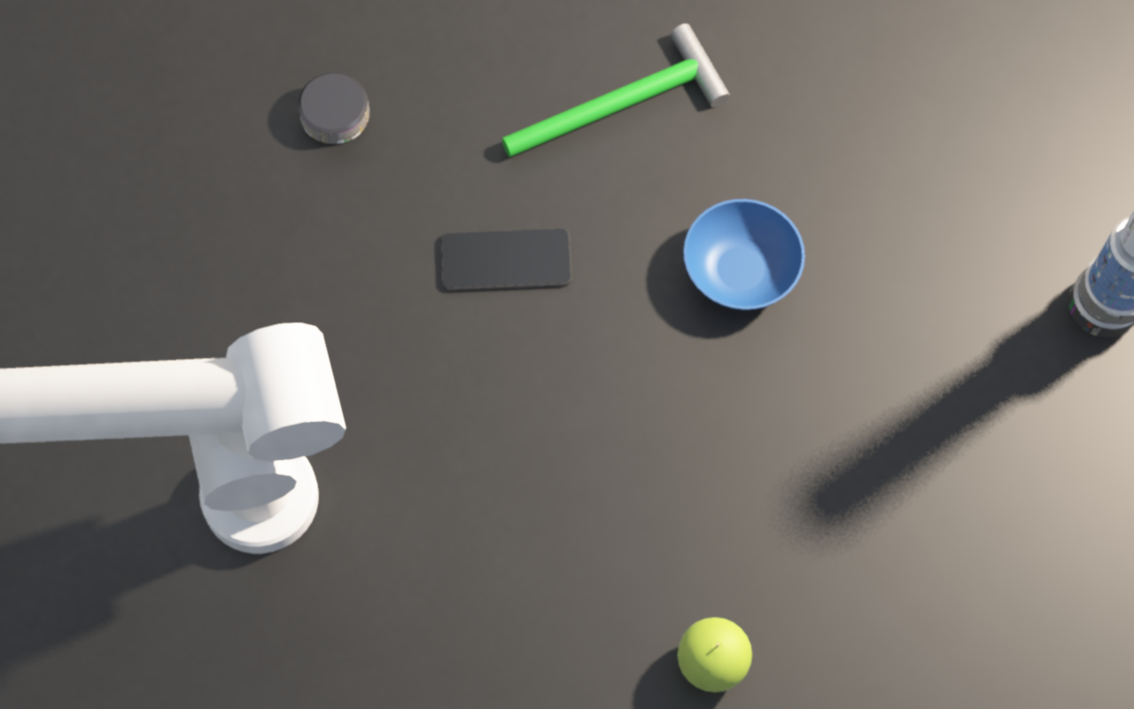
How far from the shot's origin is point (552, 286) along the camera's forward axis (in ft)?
8.285

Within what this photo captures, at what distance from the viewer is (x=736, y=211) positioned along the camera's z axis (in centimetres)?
253.4

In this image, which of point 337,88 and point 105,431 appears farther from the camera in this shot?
point 337,88

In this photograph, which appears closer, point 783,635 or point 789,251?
point 783,635

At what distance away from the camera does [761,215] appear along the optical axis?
8.312 ft

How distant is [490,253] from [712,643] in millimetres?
557

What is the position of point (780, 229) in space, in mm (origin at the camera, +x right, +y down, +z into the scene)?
(256, -150, 2528)

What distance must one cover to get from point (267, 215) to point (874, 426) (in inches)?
30.29

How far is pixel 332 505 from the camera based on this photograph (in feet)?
7.944

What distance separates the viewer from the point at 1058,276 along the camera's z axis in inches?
100.03

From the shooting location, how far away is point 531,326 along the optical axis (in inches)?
98.74

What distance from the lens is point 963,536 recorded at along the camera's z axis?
2417 millimetres

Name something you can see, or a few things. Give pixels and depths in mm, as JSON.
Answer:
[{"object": "bowl", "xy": [744, 254], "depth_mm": 2542}]

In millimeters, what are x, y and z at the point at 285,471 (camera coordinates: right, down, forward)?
(-295, 123, 2216)

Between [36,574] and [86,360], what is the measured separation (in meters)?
0.263

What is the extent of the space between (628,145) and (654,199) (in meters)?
0.080

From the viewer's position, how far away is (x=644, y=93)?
260.4 centimetres

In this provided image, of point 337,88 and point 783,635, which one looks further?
point 337,88
